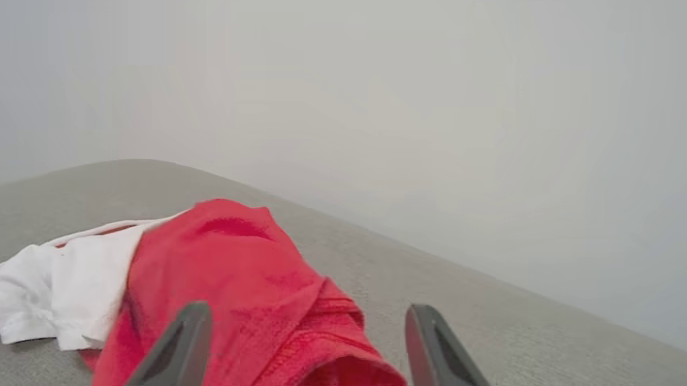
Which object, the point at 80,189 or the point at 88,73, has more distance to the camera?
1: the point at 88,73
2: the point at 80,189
1
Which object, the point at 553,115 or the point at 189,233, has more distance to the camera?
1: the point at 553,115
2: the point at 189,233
1
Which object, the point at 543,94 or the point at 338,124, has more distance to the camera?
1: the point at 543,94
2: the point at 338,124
2
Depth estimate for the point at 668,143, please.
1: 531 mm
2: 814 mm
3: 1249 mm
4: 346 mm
1
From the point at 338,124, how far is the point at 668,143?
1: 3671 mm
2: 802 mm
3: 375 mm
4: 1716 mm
3
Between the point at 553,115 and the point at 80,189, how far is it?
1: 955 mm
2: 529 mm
2
